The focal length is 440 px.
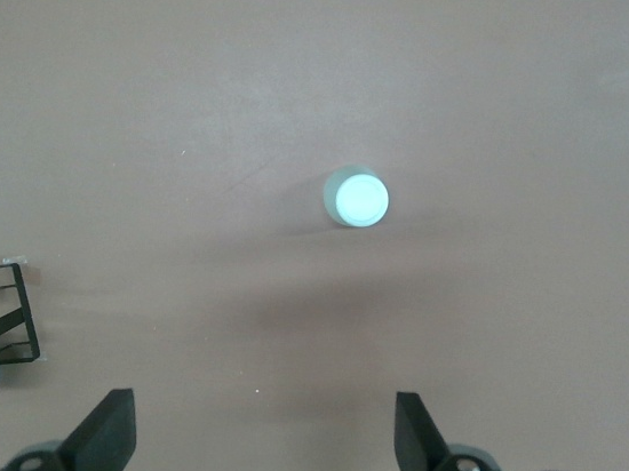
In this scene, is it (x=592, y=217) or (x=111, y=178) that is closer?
(x=111, y=178)

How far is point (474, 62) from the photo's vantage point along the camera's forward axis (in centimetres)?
53.6

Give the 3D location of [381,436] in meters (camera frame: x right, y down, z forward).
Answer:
(0.092, 0.279, 0.611)

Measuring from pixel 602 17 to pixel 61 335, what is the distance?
0.78 metres

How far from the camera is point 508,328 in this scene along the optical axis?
59.3 cm

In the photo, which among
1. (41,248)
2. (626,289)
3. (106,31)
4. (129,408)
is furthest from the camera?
(626,289)

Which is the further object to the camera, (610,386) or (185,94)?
(610,386)

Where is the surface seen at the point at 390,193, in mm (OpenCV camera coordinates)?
(94, -52, 557)

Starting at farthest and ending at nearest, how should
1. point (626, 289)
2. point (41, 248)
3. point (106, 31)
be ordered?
point (626, 289)
point (41, 248)
point (106, 31)

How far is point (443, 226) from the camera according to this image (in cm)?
56.7

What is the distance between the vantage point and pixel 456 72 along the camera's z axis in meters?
0.54

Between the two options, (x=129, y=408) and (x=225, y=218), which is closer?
(x=129, y=408)

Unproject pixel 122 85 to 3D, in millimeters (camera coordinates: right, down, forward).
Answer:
(-230, -180, 522)

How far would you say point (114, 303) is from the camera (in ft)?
1.85

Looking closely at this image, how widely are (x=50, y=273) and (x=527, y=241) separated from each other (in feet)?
2.01

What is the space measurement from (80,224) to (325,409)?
0.40 meters

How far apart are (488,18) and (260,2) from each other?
0.886 feet

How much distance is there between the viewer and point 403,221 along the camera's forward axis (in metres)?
0.56

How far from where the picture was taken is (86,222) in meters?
0.55

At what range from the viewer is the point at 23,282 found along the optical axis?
55.2cm

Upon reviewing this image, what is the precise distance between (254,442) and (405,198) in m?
0.39

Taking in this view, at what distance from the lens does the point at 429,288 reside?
0.58 metres

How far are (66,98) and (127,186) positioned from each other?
12.5 centimetres
